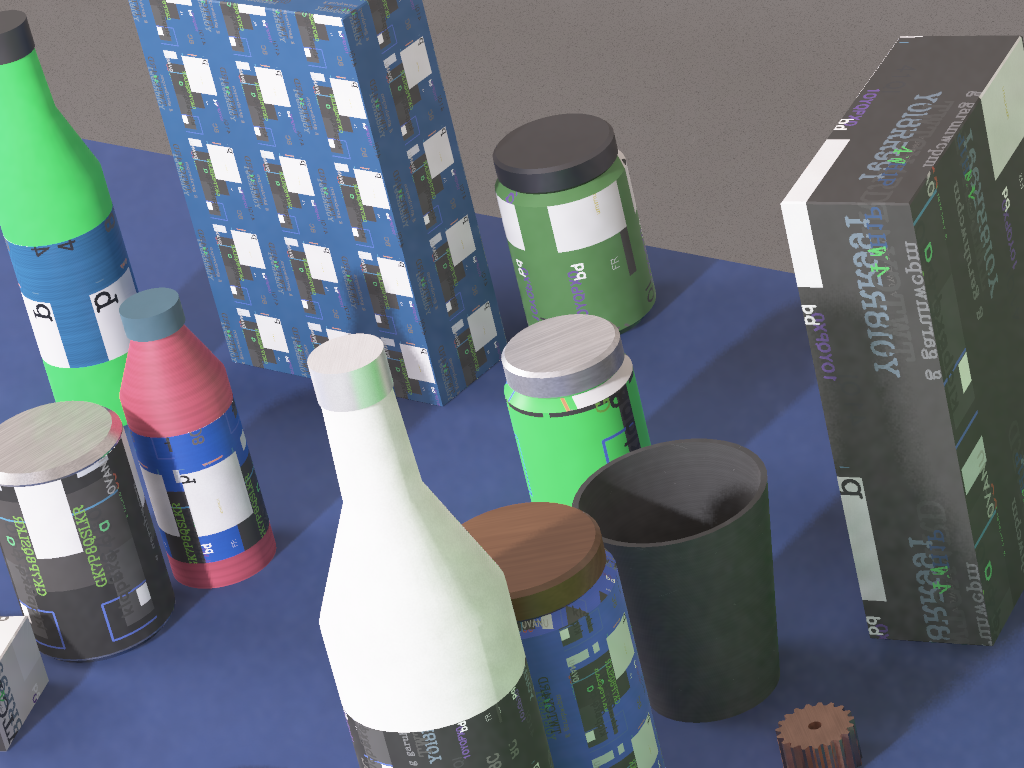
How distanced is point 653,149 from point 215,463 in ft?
7.200

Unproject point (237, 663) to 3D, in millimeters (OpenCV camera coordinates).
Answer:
(-132, 134, 1943)

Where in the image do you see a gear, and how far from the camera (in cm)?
(819, 738), 174.7 cm

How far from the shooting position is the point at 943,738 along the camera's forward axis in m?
1.765

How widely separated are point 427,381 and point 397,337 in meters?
0.028

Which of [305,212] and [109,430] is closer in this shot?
[109,430]

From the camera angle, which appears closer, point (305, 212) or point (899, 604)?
point (899, 604)

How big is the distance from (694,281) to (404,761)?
2.082 ft

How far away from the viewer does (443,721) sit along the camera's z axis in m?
1.582

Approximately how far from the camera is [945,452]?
1.770 metres

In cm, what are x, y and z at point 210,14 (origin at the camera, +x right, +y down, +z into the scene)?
(-15.5, -18.9, 207.0)

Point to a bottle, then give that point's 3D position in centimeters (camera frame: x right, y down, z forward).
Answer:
(60, 231), at (-23.7, -8.0, 211.8)

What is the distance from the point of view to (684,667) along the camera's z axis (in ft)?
5.892

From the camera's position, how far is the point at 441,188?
2088 mm

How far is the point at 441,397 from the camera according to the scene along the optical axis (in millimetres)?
2115

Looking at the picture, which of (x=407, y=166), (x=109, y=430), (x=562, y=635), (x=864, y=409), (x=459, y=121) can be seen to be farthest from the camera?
(x=459, y=121)

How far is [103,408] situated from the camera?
196.1 centimetres

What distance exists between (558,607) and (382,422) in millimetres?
155

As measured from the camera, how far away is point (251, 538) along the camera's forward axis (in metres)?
2.004
